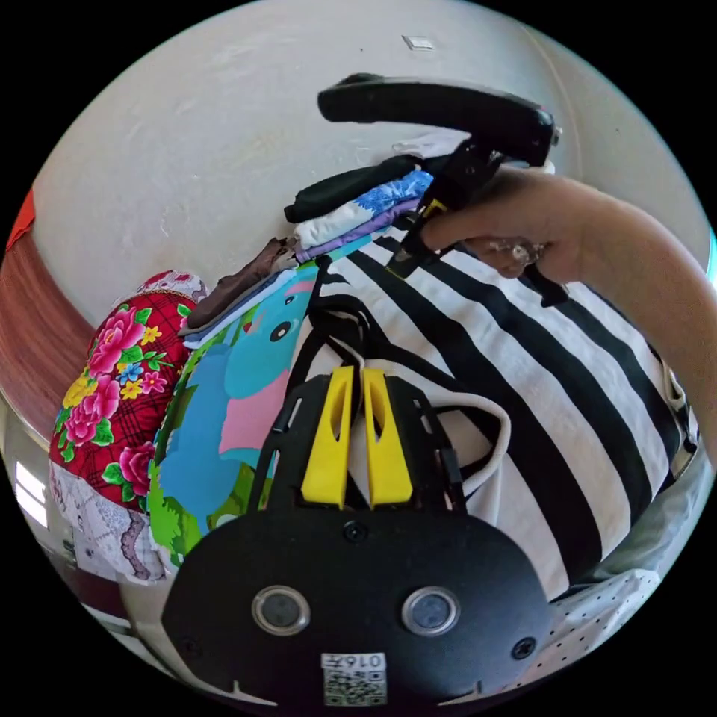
- How much distance separates the camera from the spot at (x=215, y=506)?
- I'd say 252 mm.
- How much distance separates the camera from the spot at (x=373, y=320)?
- I'd say 327 mm.
- How much distance separates the camera from the spot at (x=514, y=396)?
- I'd say 176 mm.
- How much distance separates the camera from the spot at (x=458, y=383)?
- I'd say 205 mm.
- How much distance separates the camera from the spot at (x=527, y=308)?
- I'd say 217 mm.
- How much distance separates the camera from the spot at (x=399, y=346)?
- I'd say 274 mm.
- distance from the spot at (x=399, y=346) to the spot at (x=215, y=506)?
- About 390 mm apart.
